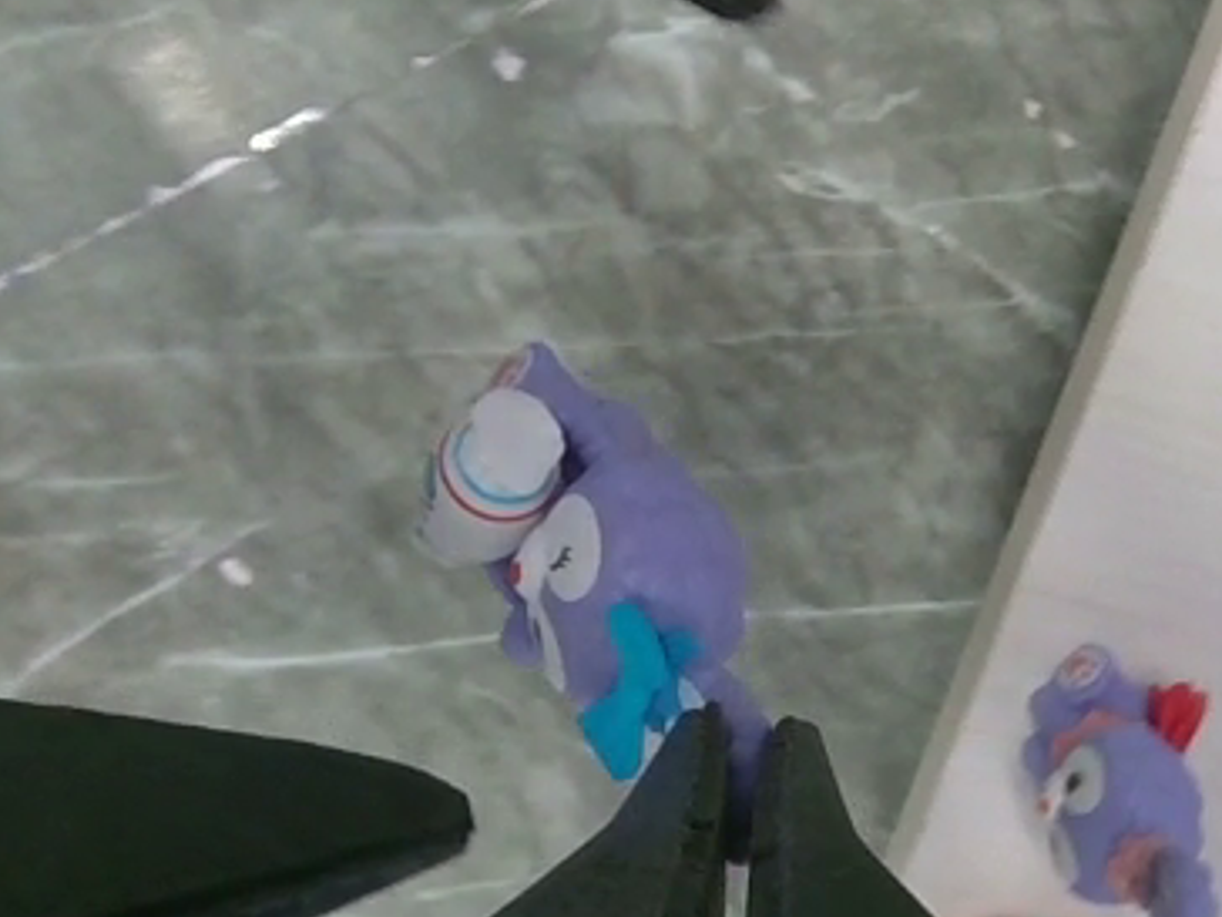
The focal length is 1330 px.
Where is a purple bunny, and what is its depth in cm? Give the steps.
Pixel: (1119, 794)
Edge pixels: (1046, 818), (1200, 808)
Apparent size = sqrt((1200 - 1046)**2 + (818 - 808)**2) = 154 px
Physical size ~ 3.0 cm
Depth = focal length * physical size / apparent size = 1330 * 3.0 / 154 = 25.9 cm
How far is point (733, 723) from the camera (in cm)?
14.4
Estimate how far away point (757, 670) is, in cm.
35.8
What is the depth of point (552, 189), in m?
0.31
